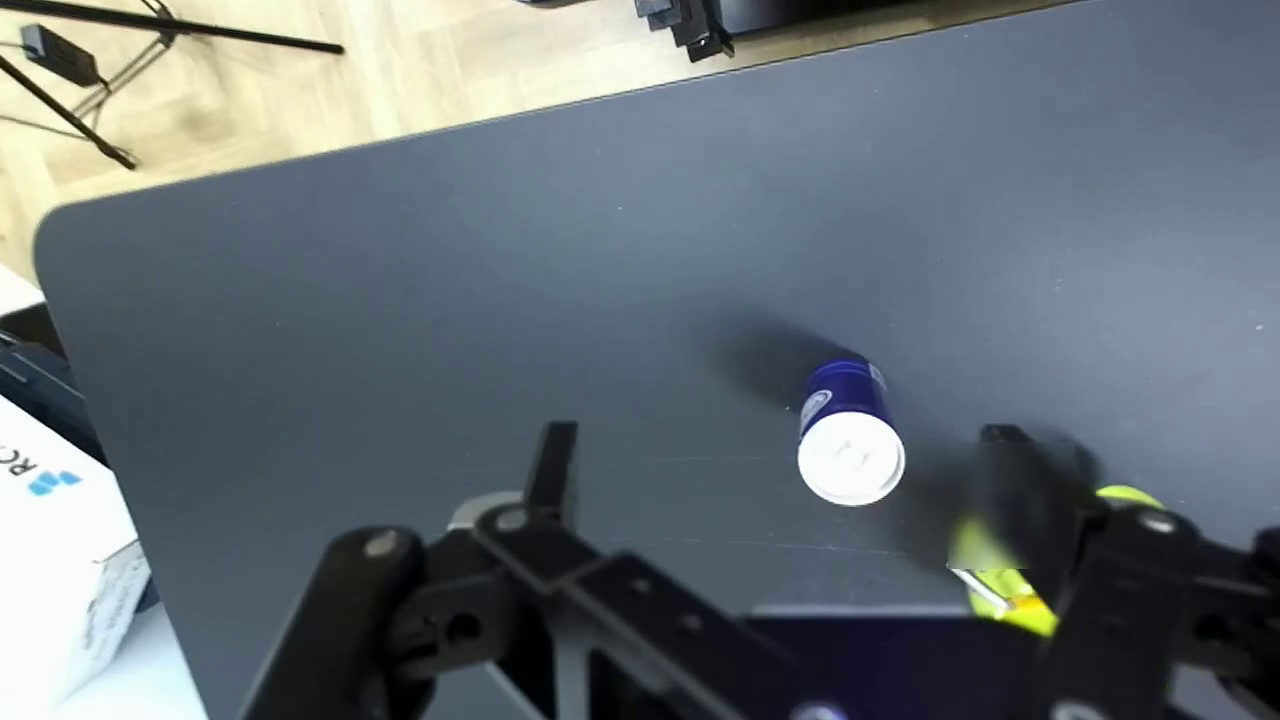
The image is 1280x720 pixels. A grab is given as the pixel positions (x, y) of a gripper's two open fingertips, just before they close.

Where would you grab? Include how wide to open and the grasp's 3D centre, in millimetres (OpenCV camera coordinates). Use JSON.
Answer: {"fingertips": [[781, 442], [918, 428]], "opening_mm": 73, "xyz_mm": [113, 40, 403]}

